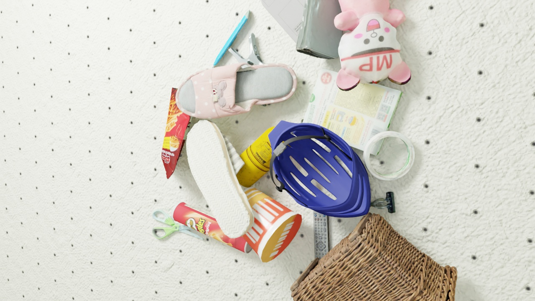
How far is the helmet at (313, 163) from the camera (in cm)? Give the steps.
Edge pixels: (269, 170), (366, 170)
Actual size across the line of sight: about 17.8 cm
Size in pixels = 366 - 269 = 97 px
Focal length: about 380 px
Distance = focal length * actual size / size in pixels = 380 * 17.8 / 97 = 69.7 cm
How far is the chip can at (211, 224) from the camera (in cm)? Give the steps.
Edge pixels: (174, 209), (251, 248)
Actual size across the line of sight: about 20.6 cm
Size in pixels = sqrt((251 - 174)^2 + (248 - 209)^2) = 86 px
Distance = focal length * actual size / size in pixels = 380 * 20.6 / 86 = 91.0 cm
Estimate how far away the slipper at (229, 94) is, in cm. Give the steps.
Edge pixels: (175, 100), (296, 76)
Actual size across the line of sight: about 26.4 cm
Size in pixels = sqrt((296 - 175)^2 + (100 - 76)^2) = 123 px
Distance = focal length * actual size / size in pixels = 380 * 26.4 / 123 = 81.6 cm
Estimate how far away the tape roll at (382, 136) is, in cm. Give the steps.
Edge pixels: (363, 155), (415, 155)
Actual size across the line of sight: about 9.9 cm
Size in pixels = 415 - 363 = 52 px
Distance = focal length * actual size / size in pixels = 380 * 9.9 / 52 = 72.3 cm
